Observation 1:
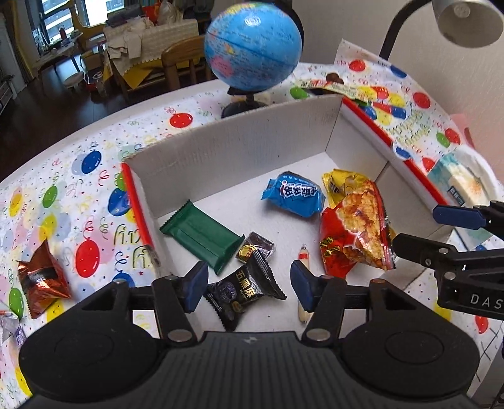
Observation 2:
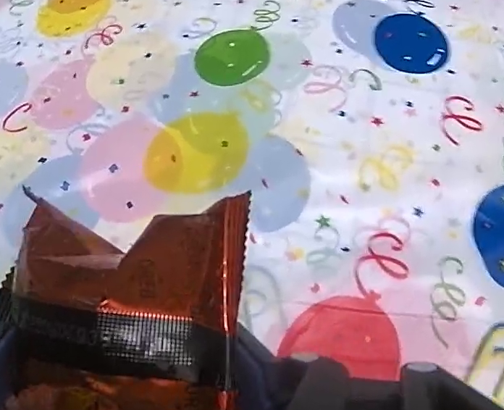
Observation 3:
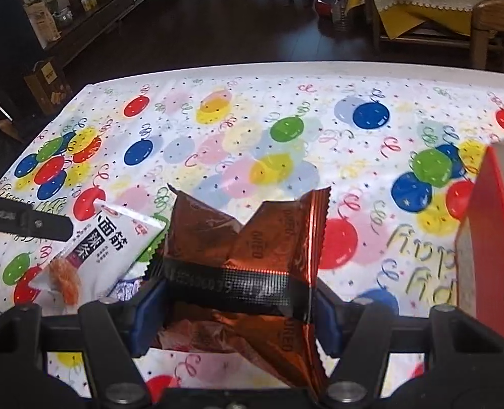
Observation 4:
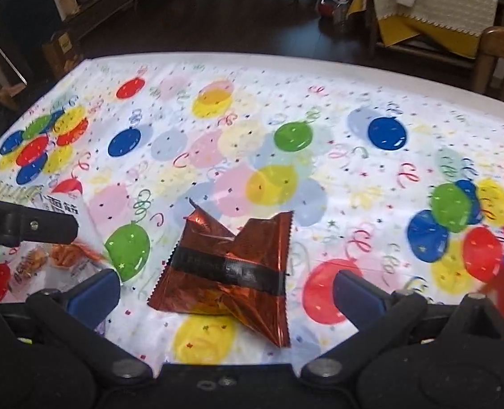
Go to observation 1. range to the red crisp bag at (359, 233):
8.1 in.
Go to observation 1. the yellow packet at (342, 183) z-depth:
10.9 in.
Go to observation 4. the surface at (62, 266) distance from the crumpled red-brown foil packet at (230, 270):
4.8 in.
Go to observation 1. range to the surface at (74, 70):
83.8 in.
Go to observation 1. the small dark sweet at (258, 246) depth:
9.6 in.
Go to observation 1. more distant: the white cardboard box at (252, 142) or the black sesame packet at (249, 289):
The white cardboard box.
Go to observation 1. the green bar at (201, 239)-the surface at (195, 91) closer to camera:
The green bar at (201, 239).
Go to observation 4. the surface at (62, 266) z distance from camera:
8.1 in.
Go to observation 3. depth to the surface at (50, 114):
82.2 in.
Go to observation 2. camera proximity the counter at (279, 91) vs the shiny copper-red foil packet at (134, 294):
The shiny copper-red foil packet.
